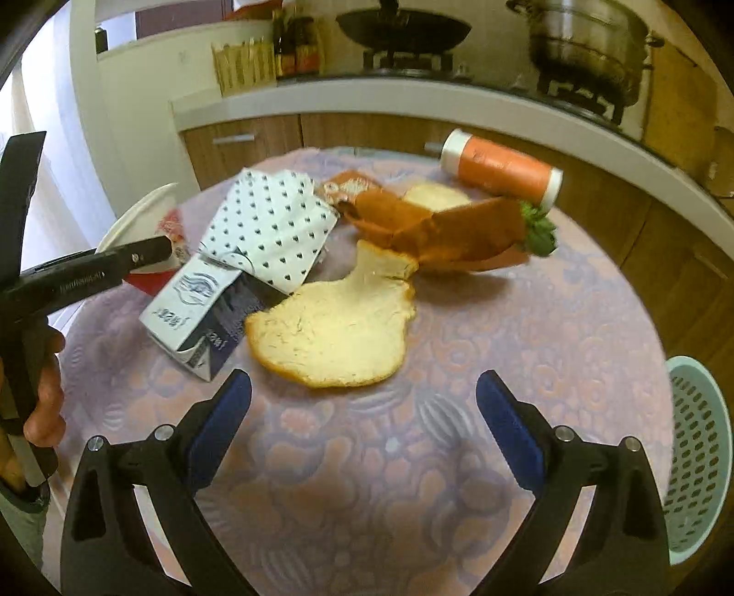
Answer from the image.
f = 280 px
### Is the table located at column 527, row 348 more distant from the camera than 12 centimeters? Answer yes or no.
Yes.

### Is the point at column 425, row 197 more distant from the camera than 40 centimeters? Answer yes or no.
No.

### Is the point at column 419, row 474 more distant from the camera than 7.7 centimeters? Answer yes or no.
Yes.

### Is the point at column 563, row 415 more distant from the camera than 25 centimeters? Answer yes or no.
No.

